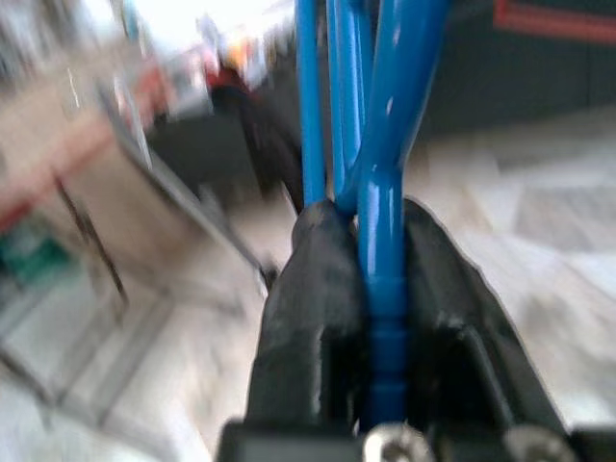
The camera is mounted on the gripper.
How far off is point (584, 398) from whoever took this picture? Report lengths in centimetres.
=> It's roughly 78.4 centimetres from the lens.
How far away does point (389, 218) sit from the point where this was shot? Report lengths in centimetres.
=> 6.5 centimetres from the camera.
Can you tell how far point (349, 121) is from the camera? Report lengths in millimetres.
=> About 89 millimetres from the camera.
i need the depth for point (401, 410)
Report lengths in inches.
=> Around 2.4 inches.
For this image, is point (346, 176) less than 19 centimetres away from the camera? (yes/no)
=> yes
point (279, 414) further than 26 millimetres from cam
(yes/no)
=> yes
